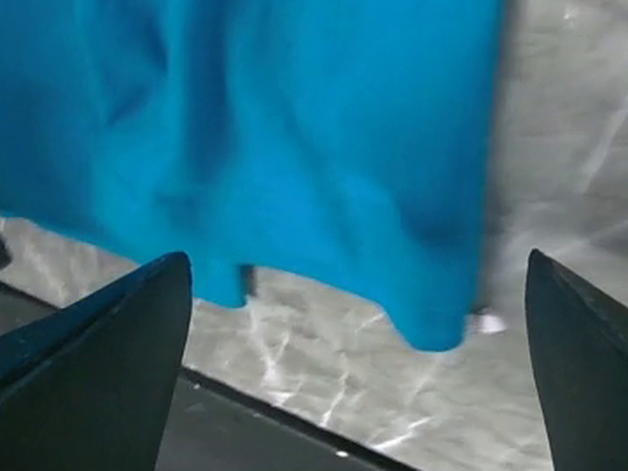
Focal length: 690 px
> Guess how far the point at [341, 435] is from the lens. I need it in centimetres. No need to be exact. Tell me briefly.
The point at [341, 435] lies at roughly 25 cm from the camera.
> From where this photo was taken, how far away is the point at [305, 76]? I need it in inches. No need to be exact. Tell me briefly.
From the viewpoint of this photo, the point at [305, 76] is 7 in away.
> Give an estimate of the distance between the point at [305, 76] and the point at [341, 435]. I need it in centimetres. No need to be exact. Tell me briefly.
The Euclidean distance from the point at [305, 76] to the point at [341, 435] measures 13 cm.
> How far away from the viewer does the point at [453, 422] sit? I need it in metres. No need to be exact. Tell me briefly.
Looking through the camera, the point at [453, 422] is about 0.21 m away.
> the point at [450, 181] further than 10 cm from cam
Yep
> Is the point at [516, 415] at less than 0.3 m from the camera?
Yep
